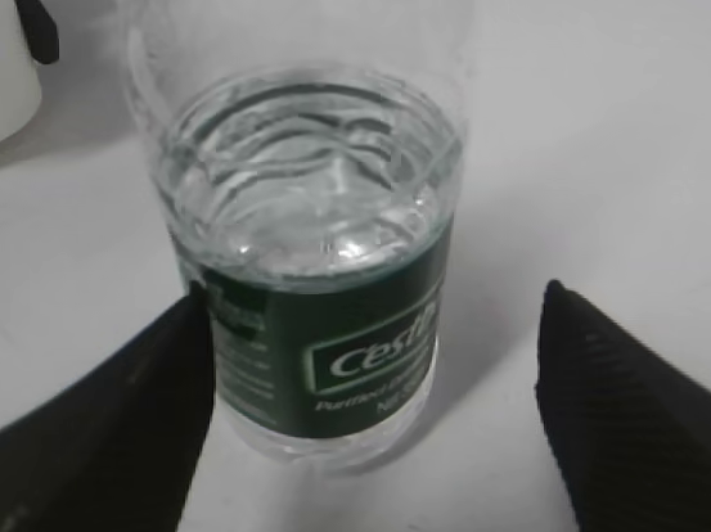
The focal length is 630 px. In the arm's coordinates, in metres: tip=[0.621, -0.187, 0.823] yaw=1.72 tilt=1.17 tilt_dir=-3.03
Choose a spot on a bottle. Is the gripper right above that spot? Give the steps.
Bottle: at (296, 44)
Going straight down, the gripper lands at: (377, 332)
Gap right in the image ~ -0.030 m
Gap up in the image ~ 0.211 m
Image right, in the arm's axes = (cos(yaw), sin(yaw)) = (cos(1.72), sin(1.72)) = (-0.149, 0.989)
Image up, in the arm's axes = (-sin(yaw), cos(yaw)) = (-0.989, -0.149)
Move = gap right * image right + gap up * image up = -0.030 * (-0.149, 0.989) + 0.211 * (-0.989, -0.149) = (-0.204, -0.061) m
Goal = tip + move = (0.621, -0.187) + (-0.204, -0.061) = (0.417, -0.248) m
Length of the move = sqrt((-0.204)**2 + (-0.061)**2) = 0.213 m
Lined up (within 0.02 m)? 0.213 >= 0.02, so no
